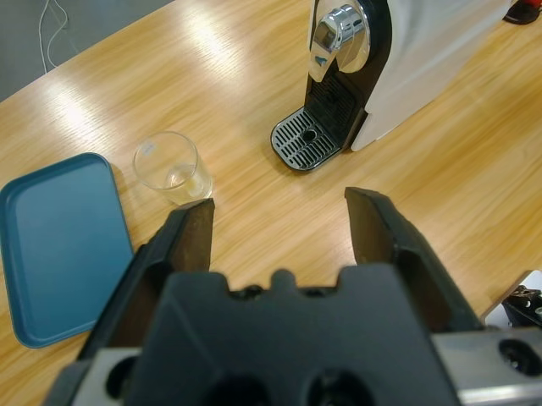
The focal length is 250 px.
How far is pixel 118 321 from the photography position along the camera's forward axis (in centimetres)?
6.1

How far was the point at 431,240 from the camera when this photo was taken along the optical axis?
1.123 ft

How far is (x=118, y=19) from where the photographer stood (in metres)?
1.40

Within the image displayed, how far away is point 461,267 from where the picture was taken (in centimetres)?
33.3

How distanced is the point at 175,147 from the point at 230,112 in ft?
0.37

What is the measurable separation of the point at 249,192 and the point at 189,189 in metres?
0.09

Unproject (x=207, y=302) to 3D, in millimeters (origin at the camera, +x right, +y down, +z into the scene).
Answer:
(-14, 17, 53)

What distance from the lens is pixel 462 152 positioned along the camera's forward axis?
0.37 m

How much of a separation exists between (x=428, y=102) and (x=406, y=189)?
146 millimetres

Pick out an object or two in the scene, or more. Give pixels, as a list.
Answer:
- glass (174, 169)

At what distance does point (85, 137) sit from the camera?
1.249 feet

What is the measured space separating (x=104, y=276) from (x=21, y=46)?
6.403 ft

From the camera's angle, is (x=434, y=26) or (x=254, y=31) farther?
(x=254, y=31)

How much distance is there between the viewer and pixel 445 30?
200 millimetres

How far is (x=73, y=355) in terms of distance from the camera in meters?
0.31

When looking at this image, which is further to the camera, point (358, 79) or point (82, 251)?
point (82, 251)

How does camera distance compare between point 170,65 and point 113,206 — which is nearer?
point 113,206

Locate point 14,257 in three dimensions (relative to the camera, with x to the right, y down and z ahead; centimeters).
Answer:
(-36.5, 5.3, 34.0)
